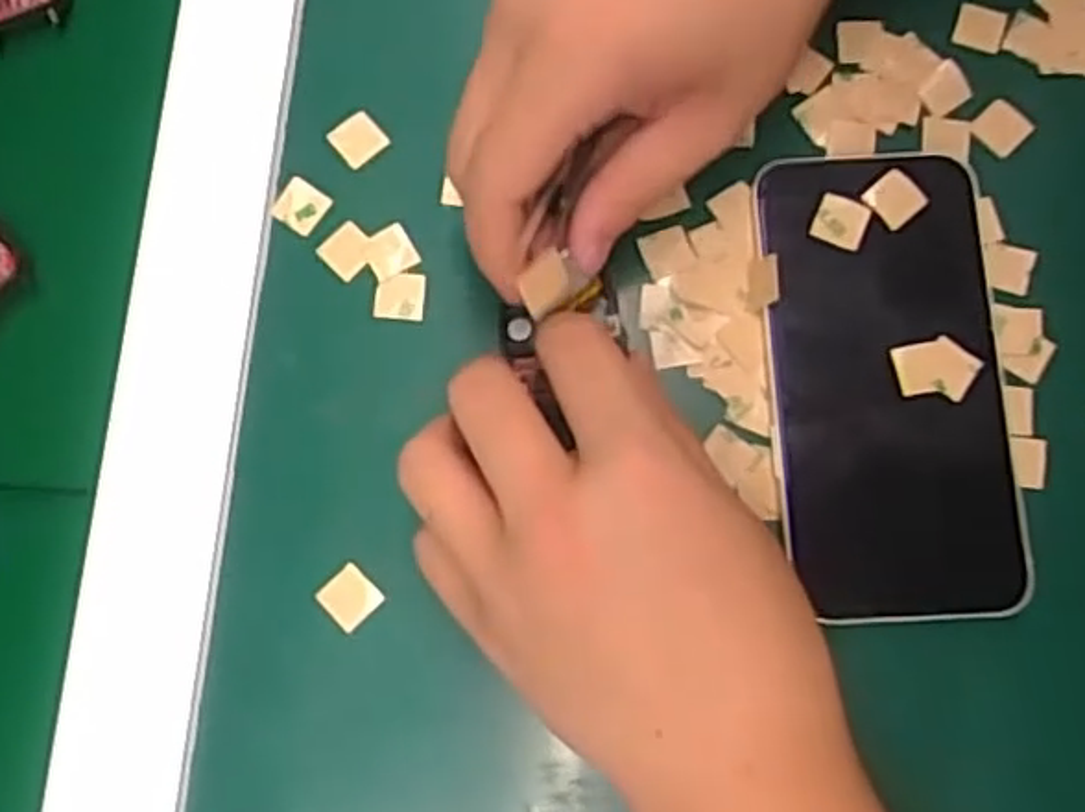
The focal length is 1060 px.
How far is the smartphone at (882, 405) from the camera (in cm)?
32.7
